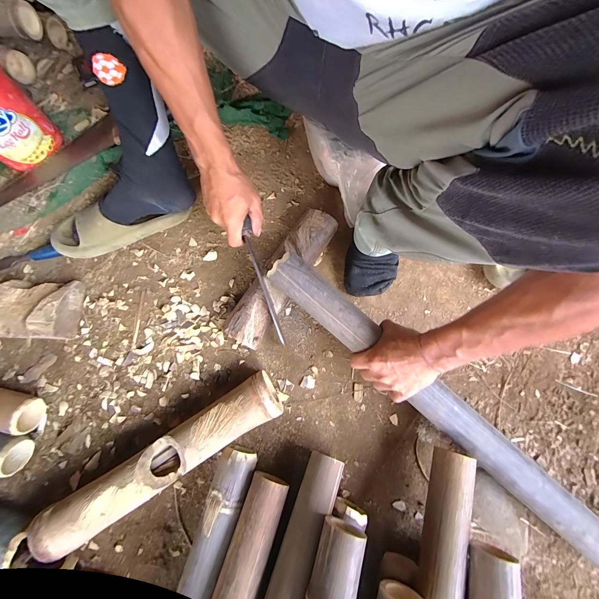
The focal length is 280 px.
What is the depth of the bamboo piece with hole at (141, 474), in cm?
44.5
